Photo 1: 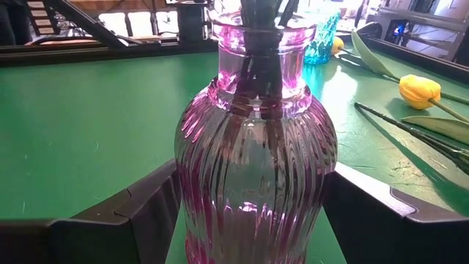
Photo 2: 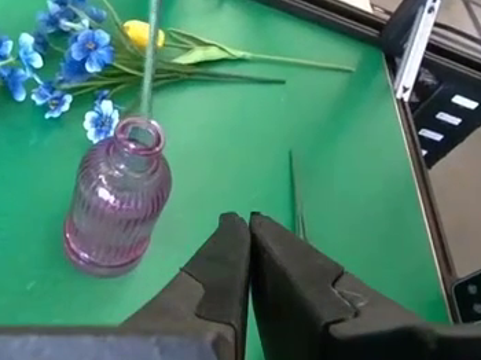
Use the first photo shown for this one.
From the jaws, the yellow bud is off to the right as seen in the photo.
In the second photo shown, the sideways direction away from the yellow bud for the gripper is right.
